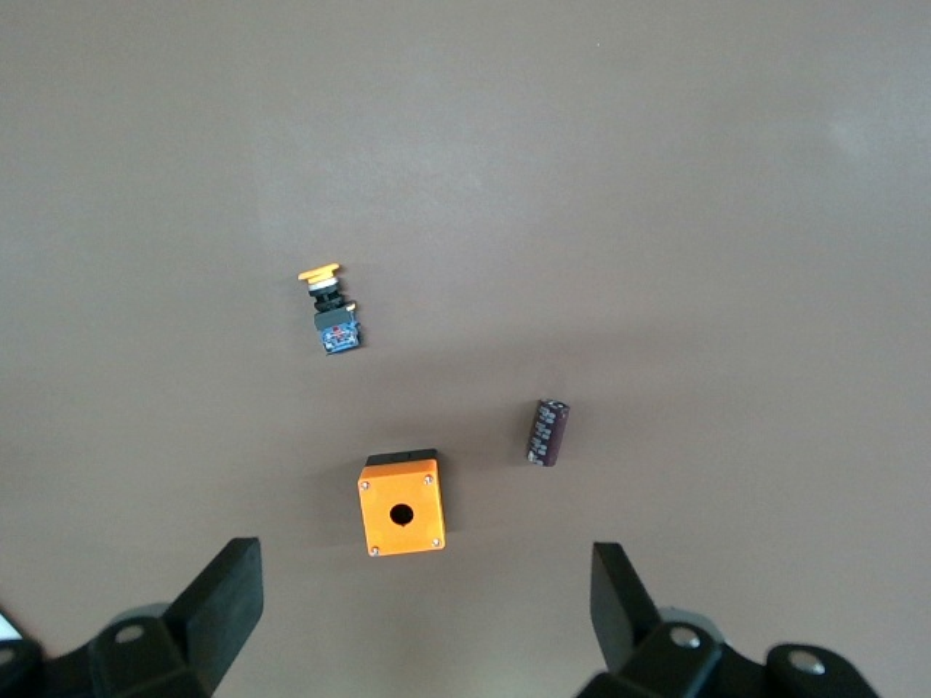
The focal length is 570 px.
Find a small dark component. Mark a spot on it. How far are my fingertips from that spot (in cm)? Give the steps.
Where the fingertips would meet: pixel (432, 556), depth ≈ 16.4 cm
Small dark component: pixel (547, 432), depth ≈ 54.6 cm
Ahead = object depth - fingertip depth = 54.6 - 16.4 = 38.2 cm
Right of the fingertips ≈ 8.7 cm
Down from the fingertips ≈ 1.9 cm
Straight-line distance = √(ahead² + right² + down²) = √(38.2² + 8.7² + 1.9²) = 39.2 cm
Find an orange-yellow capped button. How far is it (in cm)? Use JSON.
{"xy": [330, 306], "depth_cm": 52.1}
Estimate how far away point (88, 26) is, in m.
0.491
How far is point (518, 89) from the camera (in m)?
0.513
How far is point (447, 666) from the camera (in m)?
0.620
